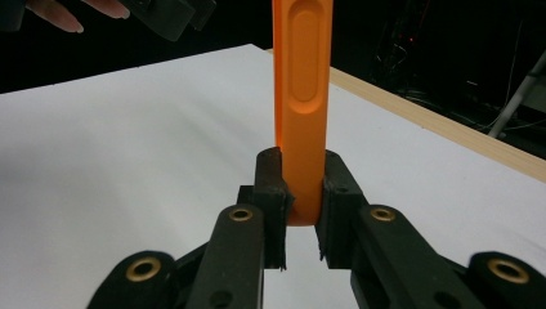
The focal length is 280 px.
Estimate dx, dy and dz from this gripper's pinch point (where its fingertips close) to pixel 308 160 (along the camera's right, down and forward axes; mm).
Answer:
(2, -5, -31)

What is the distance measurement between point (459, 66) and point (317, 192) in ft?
6.318

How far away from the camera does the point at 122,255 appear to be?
0.710ft

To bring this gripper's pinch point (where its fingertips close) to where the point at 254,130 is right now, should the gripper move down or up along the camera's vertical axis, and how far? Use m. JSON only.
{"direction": "up", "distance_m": 0.036}

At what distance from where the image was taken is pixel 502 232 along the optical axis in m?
0.248

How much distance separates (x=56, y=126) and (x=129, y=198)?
6.91 inches

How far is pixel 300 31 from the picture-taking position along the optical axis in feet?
0.227

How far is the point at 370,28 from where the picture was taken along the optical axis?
1.528 metres

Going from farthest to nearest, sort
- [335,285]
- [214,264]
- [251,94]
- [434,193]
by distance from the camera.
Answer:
[251,94], [434,193], [335,285], [214,264]

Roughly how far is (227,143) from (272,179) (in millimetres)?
254

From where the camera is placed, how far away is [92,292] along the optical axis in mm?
194

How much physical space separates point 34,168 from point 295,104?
33.1 cm

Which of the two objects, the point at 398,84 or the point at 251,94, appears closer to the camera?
the point at 251,94

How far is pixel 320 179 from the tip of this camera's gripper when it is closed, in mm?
29

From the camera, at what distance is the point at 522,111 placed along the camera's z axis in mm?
1418

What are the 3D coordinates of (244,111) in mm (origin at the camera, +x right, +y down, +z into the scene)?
(-40, -59, 391)

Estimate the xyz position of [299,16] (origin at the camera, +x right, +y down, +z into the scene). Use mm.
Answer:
(7, -34, 68)

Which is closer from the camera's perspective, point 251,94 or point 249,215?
point 249,215

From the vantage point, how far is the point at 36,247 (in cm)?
21.8

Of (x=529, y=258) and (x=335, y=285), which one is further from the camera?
(x=529, y=258)

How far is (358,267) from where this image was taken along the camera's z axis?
0.246ft

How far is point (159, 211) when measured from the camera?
9.86 inches

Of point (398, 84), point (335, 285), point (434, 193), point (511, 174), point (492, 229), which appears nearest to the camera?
point (335, 285)

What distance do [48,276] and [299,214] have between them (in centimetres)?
21.7

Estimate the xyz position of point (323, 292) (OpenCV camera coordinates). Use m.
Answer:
(0.037, 0.100, 0.201)

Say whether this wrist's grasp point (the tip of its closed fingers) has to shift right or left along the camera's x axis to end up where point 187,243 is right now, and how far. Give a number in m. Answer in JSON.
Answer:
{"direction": "left", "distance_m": 0.078}

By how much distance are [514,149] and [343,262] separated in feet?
1.422
